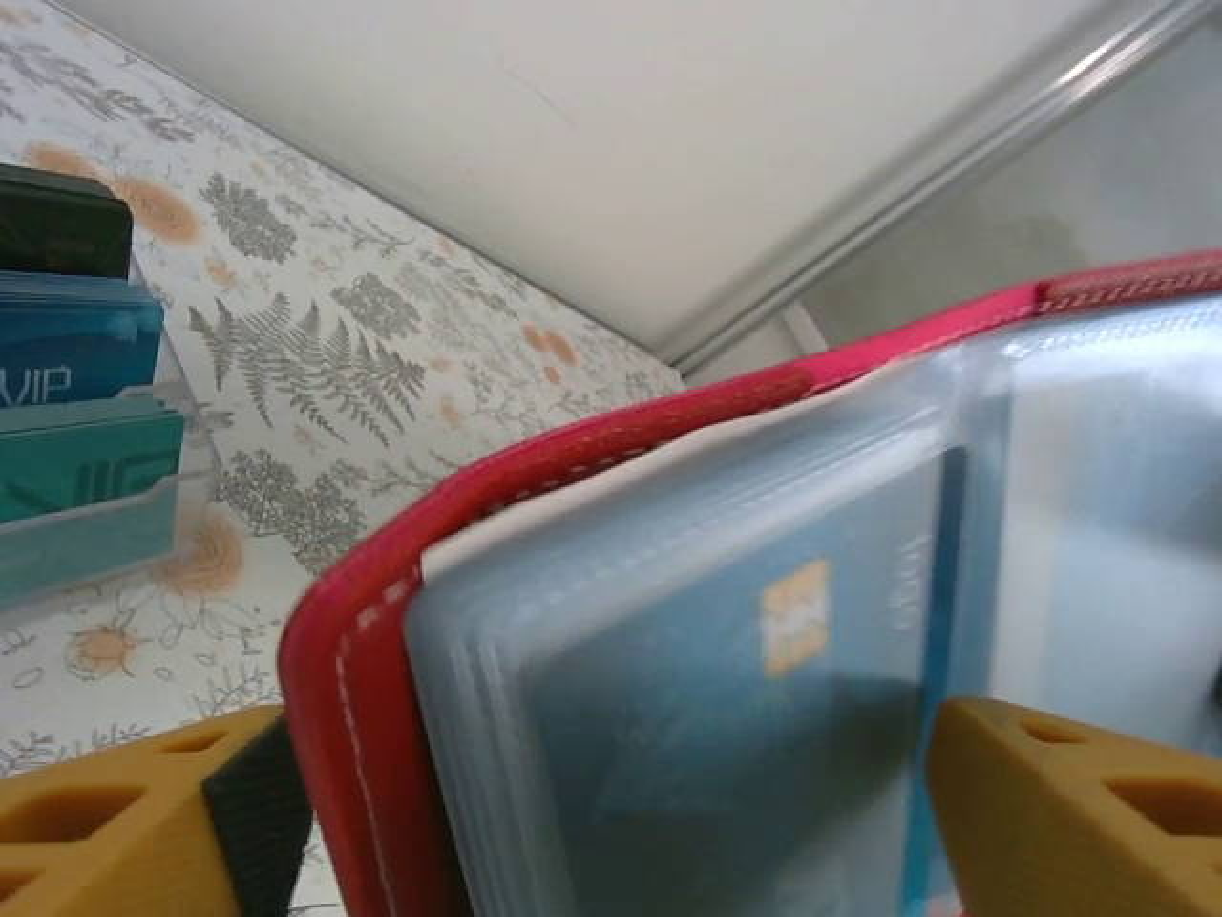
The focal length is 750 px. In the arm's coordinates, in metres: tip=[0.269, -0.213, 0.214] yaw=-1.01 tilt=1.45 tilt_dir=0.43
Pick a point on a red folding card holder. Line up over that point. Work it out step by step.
Red folding card holder: pixel (346, 673)
Spot straight below the gripper: (618, 739)
Error right in the picture ≈ -0.038 m
Error up in the picture ≈ -0.014 m, ignoring height (the point only appears above the landing spot because of the viewpoint)
Picture right, in the arm's axes = (cos(yaw), sin(yaw)) = (cos(-1.01), sin(-1.01)) = (0.532, -0.847)
Picture up, in the arm's axes = (-sin(yaw), cos(yaw)) = (0.847, 0.532)
Move = error right × picture right + error up × picture up = -0.038 × (0.532, -0.847) + (-0.014) × (0.847, 0.532) = (-0.032, 0.025) m
Target = tip + move = (0.269, -0.213) + (-0.032, 0.025) = (0.237, -0.188) m
Length of the move = √((-0.032)² + 0.025²) = 0.041 m
Lined up to begin with (within 0.02 m)? 0.041 ≥ 0.02, so no
